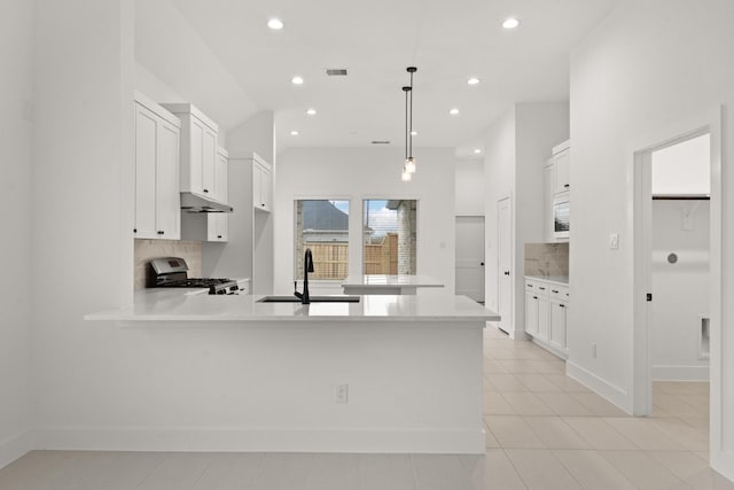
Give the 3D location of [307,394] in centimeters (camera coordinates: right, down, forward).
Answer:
(-35, 88, 279)

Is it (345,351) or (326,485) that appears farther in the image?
(345,351)

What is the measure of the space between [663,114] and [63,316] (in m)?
3.97

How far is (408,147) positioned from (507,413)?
6.15 metres

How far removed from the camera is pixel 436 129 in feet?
24.9

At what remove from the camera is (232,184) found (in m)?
5.69

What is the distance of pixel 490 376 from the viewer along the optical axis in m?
4.49

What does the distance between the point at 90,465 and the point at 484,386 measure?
3.01m

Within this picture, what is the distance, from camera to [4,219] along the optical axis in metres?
2.59

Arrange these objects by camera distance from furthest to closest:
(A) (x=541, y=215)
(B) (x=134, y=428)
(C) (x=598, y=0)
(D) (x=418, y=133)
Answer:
1. (D) (x=418, y=133)
2. (A) (x=541, y=215)
3. (C) (x=598, y=0)
4. (B) (x=134, y=428)

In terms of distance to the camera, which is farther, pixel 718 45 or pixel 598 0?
pixel 598 0

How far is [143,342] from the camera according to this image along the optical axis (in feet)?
9.20

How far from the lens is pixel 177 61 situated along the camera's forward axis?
4320 mm

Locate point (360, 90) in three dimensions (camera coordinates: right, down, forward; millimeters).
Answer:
(-76, -1874, 5734)

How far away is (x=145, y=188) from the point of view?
3461 mm

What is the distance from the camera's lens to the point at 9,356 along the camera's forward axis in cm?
265

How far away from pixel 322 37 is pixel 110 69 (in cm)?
205

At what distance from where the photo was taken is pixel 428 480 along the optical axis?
243 centimetres

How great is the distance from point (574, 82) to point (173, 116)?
144 inches

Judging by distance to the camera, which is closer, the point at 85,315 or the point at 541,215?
the point at 85,315

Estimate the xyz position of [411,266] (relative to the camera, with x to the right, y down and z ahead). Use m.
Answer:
(0.85, 0.42, 9.08)

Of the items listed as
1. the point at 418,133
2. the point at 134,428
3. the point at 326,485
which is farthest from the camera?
the point at 418,133

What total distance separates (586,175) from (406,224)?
16.4 feet
